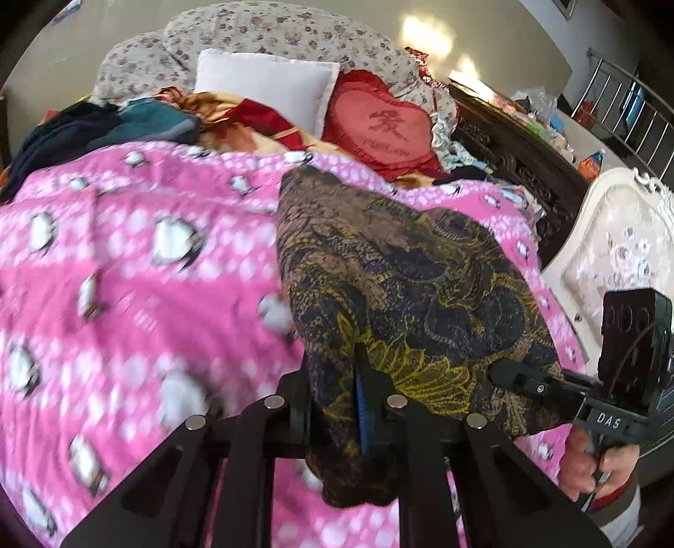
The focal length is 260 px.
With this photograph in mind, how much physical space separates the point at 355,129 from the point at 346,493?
778 millimetres

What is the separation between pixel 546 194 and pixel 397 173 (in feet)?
1.943

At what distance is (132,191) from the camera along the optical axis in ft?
0.654

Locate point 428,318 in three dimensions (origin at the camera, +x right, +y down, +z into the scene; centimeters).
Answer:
(5.3, 2.0, 14.1)

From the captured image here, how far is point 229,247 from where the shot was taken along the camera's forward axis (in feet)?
0.678

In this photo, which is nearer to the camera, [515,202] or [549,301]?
[549,301]

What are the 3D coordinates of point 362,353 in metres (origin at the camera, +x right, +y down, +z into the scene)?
(0.011, 0.029, 0.107)

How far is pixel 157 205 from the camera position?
19.4 centimetres

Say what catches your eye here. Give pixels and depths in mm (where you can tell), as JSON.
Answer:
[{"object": "red heart cushion", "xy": [387, 127], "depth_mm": 648}, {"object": "dark carved bedframe", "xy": [517, 168], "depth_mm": 760}, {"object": "white pillow", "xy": [269, 84], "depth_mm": 506}, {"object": "white padded chair", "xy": [610, 252]}, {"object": "pink penguin blanket", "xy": [126, 274], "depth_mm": 171}]

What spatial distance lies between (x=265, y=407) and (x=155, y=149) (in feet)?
1.419

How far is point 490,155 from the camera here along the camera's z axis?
0.867 m

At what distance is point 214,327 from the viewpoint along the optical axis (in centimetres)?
19.3

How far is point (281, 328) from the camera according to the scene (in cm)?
22.1

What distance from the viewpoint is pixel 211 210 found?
0.218 meters

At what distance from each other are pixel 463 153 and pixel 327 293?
94.6cm

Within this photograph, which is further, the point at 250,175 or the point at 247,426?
the point at 250,175

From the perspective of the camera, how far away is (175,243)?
189mm

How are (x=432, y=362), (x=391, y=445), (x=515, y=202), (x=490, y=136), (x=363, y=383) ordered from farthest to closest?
(x=490, y=136)
(x=515, y=202)
(x=432, y=362)
(x=363, y=383)
(x=391, y=445)
